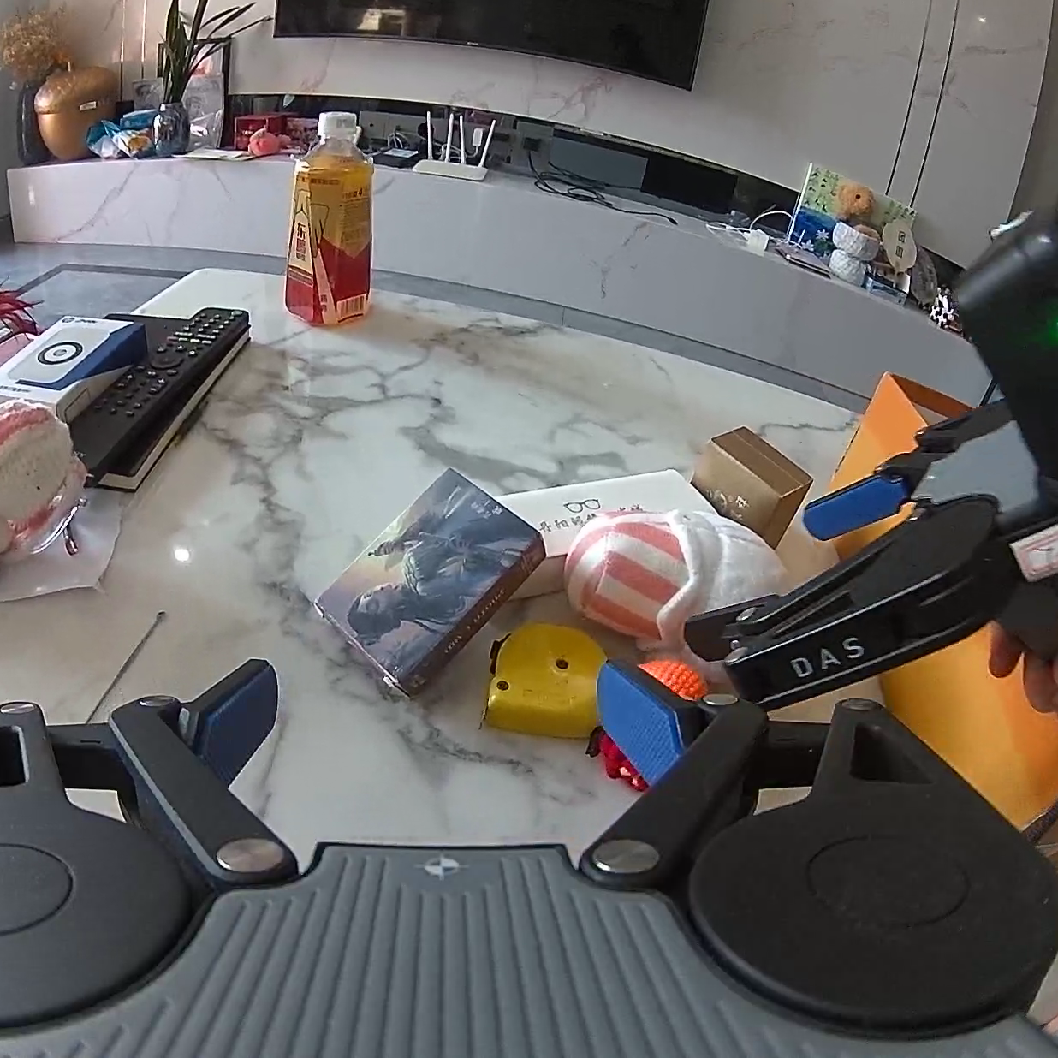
Which object has less sideways clearance from the picture's right border, the remote or the plush toy?
the plush toy

If you guide a person facing the camera toward the remote by clock directions, with 12 straight ahead, is it closer to 9 o'clock or 3 o'clock?
3 o'clock

The drink bottle seen at [331, 228] gets reached by a sideways scan starting at the image centre if the scan goes which way, right or left?
left

Using screen coordinates where y increases downward, is the dy needed to move a cursor from the remote to the tape measure positive or negative?
positive

Looking from the bottom of the picture upward, is the remote seen later than the plush toy?
yes

Using only one horizontal arrow key, which one, left or right, walks a crosshair from the drink bottle seen at [331, 228] onto the plush toy?
right

